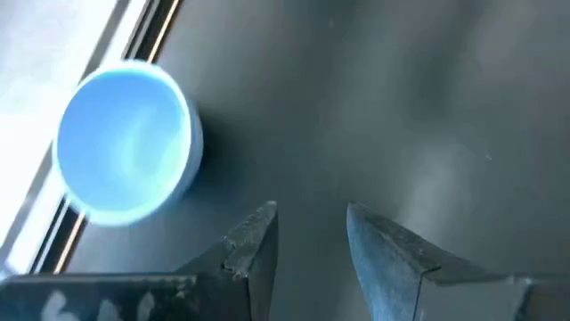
real distance the blue-grey bowl near <125, 142> to the spot at pixel <342, 15> ... 28 cm
depth reading for the spot at pixel <342, 15> ... 30 cm
viewer distance to the blue-grey bowl near <125, 142> ... 32 cm
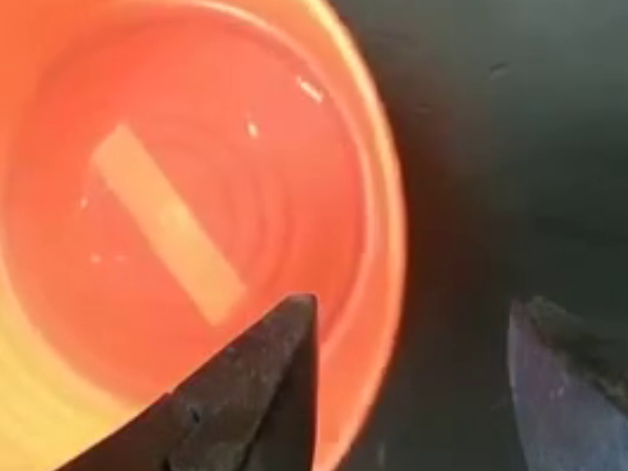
real distance the orange bowl near <91, 173> to the spot at pixel <513, 292> ... 9 cm
depth reading for the spot at pixel <193, 138> ... 16 cm
viewer distance to the orange bowl near <91, 173> ... 16 cm
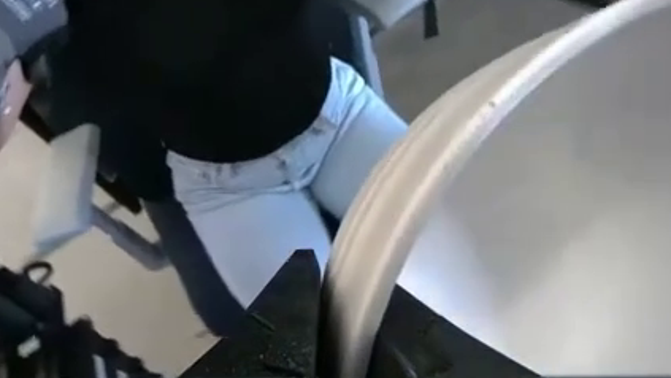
real distance the seated person near <210, 65> to the spot at pixel <246, 273> ... 30 cm
depth reading for the seated person near <210, 65> ... 62 cm
viewer distance to the spot at pixel <649, 251> ... 16 cm
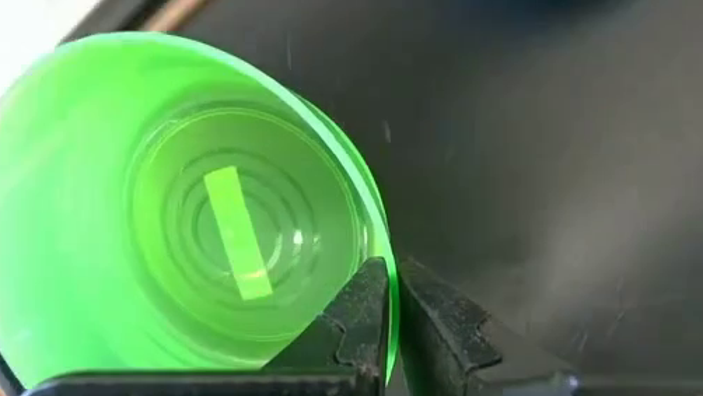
real distance the spot at pixel <147, 279> to the translucent green plastic bowl near <171, 207> ... 3 cm
depth reading for the translucent green plastic bowl near <171, 207> ... 16 cm
viewer distance to the black tabletop near <598, 125> ... 21 cm
